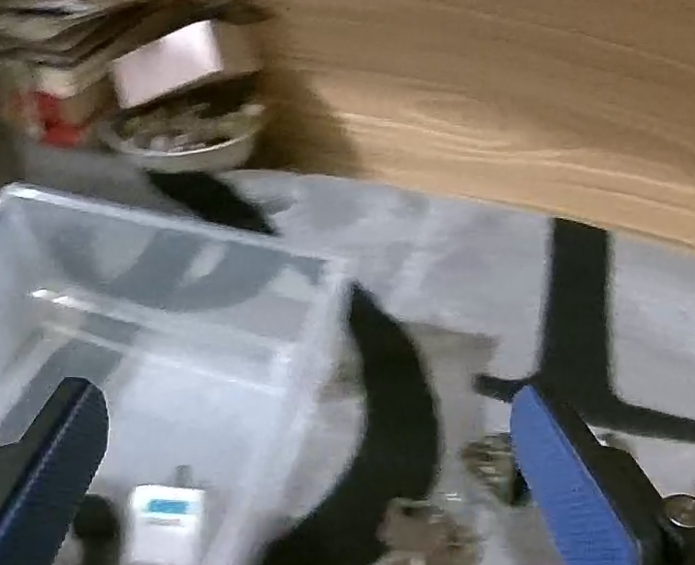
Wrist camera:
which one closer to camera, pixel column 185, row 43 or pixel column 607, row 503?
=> pixel column 607, row 503
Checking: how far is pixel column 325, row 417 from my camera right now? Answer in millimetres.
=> 260
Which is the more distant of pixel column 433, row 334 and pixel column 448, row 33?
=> pixel column 448, row 33
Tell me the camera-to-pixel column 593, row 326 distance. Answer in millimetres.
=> 308
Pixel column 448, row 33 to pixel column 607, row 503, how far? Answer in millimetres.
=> 332
